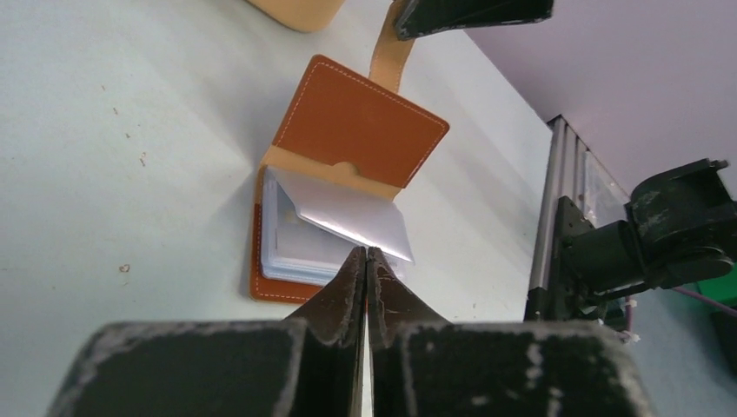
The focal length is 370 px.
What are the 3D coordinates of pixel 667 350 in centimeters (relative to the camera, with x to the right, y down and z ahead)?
(37.8, 17.9, 46.9)

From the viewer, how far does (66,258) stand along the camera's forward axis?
156mm

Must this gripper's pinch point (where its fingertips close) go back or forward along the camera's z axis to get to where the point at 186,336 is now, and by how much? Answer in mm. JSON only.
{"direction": "back", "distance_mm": 116}

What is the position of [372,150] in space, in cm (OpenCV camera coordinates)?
(0.1, -3.7, 23.7)

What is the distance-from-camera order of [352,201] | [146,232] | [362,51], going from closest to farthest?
[146,232], [352,201], [362,51]

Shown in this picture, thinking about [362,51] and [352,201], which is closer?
[352,201]

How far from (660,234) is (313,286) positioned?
0.299m

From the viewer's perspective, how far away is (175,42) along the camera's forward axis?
23.4 centimetres

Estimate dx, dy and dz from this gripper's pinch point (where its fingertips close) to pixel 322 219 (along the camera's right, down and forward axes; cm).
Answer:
(-2.4, -1.3, 4.7)

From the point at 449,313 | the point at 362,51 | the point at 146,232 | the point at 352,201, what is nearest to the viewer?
the point at 146,232

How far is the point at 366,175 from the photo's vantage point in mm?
247

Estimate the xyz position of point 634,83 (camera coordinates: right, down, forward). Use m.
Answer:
(0.393, -0.188, 0.552)

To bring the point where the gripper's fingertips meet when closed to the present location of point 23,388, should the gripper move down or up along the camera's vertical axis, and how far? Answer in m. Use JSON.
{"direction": "down", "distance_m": 0.046}

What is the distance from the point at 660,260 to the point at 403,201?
235 mm

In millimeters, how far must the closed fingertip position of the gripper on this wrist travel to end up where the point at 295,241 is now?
66

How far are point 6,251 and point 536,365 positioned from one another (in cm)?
19.4

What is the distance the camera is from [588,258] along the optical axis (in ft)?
1.231

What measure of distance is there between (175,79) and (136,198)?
3.27 inches

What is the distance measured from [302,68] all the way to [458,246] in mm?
192

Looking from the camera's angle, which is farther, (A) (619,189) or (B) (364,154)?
(A) (619,189)

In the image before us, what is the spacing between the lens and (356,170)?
24.3 cm

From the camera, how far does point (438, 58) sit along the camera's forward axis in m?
0.442

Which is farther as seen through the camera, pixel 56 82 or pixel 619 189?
pixel 619 189

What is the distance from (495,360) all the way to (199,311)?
0.576 feet

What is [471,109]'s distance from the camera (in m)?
0.437

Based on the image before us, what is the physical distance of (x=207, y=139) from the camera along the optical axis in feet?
0.714

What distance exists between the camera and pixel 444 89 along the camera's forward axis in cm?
41.7
